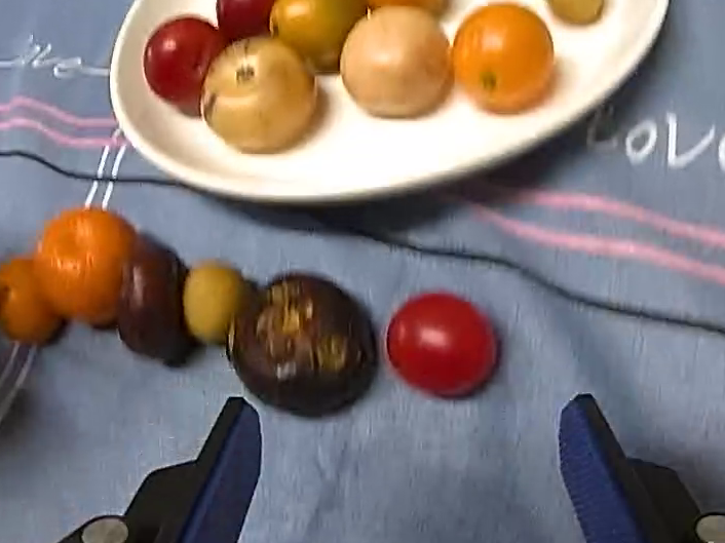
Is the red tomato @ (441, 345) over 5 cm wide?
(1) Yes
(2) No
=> (2)
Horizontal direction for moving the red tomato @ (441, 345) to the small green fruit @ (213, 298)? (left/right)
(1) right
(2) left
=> (2)
